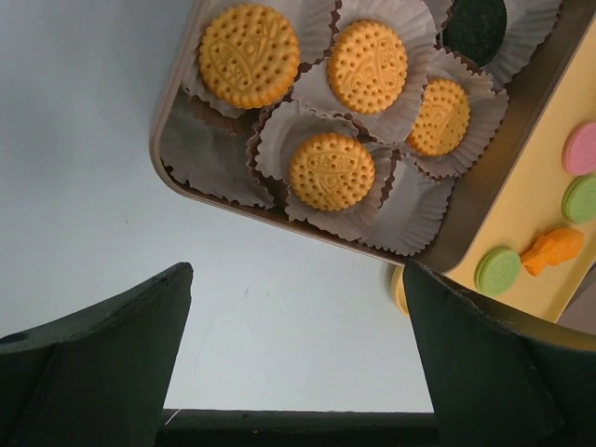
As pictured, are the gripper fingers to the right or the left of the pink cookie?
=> left
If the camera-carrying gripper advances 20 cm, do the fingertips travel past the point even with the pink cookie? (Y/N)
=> Y
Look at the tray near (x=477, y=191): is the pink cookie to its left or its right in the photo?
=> right
